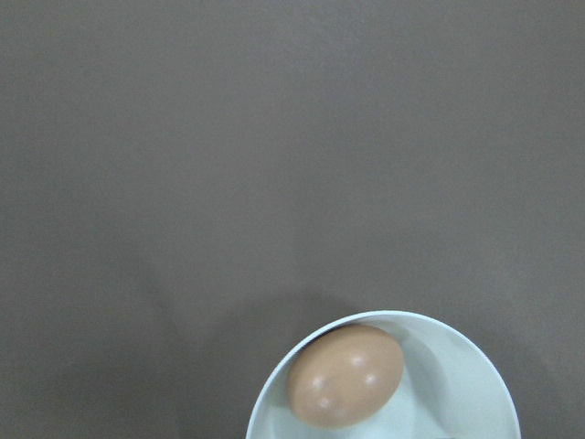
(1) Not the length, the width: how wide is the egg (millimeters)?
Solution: 57mm
